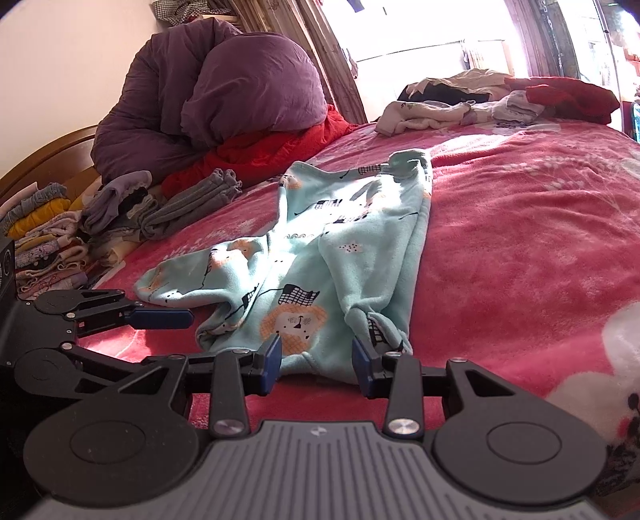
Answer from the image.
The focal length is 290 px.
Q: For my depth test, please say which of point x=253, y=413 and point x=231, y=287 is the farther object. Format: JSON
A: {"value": "point x=231, y=287"}
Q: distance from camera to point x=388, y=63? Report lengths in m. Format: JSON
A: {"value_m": 2.770}
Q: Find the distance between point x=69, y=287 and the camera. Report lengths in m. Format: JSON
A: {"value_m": 0.544}
